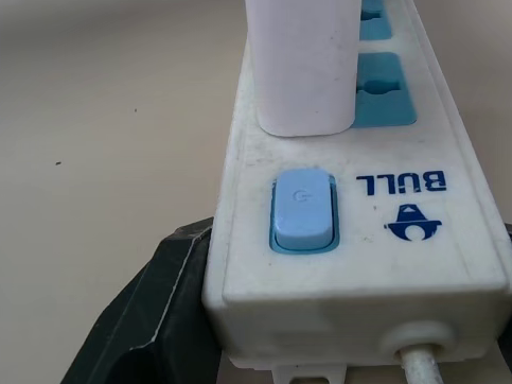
The actual distance between the white power strip and the blue switch is close to 1 centimetre.
